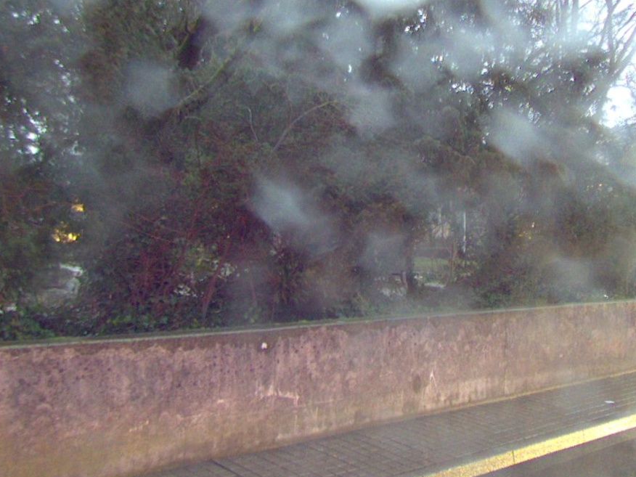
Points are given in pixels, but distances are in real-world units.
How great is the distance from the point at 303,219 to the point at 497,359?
219 centimetres

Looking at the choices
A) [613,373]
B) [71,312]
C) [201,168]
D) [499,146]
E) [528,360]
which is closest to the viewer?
[201,168]

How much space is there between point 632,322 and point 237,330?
476 cm

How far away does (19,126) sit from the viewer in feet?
18.7

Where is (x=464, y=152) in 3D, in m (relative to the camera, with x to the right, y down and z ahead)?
(1.70, -0.97, 8.43)

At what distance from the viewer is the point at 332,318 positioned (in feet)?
24.1

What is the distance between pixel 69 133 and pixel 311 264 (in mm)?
2561

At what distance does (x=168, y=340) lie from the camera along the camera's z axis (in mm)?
6416

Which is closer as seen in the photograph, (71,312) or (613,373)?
(71,312)

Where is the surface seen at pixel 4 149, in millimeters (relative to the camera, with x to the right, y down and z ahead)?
(-2635, -715, 6076)

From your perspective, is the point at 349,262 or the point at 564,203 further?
the point at 564,203

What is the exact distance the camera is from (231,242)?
7633mm

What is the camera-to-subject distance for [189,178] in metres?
7.43

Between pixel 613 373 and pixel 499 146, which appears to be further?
pixel 499 146

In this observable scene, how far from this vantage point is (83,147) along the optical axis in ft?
23.5

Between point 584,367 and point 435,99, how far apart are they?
12.7 feet

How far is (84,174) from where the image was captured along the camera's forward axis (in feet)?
20.8

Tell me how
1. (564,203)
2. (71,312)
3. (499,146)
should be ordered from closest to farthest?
1. (71,312)
2. (499,146)
3. (564,203)

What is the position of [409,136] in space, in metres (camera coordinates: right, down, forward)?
(1.22, -1.31, 9.69)

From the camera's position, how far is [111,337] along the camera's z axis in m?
6.16

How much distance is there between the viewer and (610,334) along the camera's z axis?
26.5 feet

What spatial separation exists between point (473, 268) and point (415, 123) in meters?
2.74

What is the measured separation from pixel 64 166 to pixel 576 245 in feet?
23.2
